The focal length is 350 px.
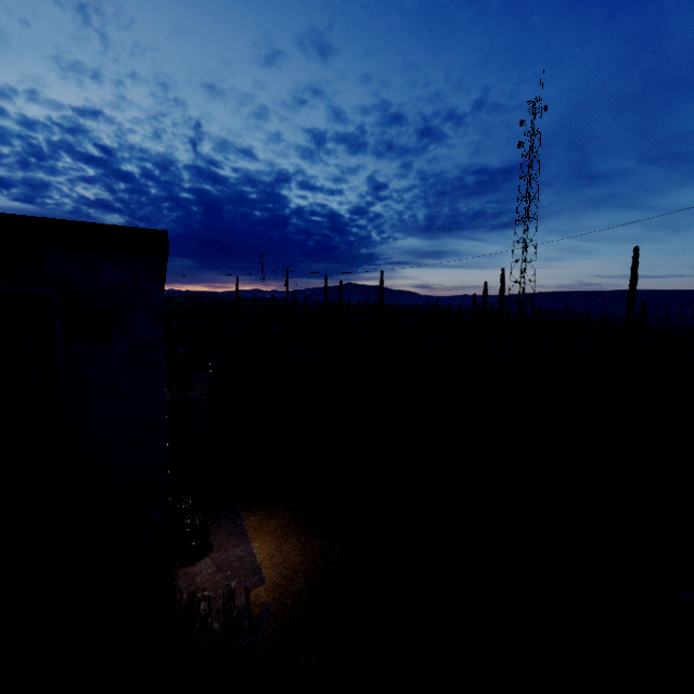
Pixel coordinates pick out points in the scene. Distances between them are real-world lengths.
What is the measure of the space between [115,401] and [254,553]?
4.03 metres

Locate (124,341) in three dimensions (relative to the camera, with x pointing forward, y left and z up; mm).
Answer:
(3566, 2290, 61)

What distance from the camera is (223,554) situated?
605 centimetres

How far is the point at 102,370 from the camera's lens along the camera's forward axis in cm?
351

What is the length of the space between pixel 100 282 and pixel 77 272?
195 millimetres

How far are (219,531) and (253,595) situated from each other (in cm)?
182

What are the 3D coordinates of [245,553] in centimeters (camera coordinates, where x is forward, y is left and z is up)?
(609, 178, -363)

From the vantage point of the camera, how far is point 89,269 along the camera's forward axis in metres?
3.38

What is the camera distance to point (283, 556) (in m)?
6.05

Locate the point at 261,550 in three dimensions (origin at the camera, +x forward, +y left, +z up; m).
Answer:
(6.20, 1.52, -3.63)

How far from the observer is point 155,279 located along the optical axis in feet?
12.0

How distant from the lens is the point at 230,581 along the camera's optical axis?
17.9ft

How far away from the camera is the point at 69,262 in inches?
130

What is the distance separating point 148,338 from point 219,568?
168 inches

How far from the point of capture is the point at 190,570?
5668 millimetres

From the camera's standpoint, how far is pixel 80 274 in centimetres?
335
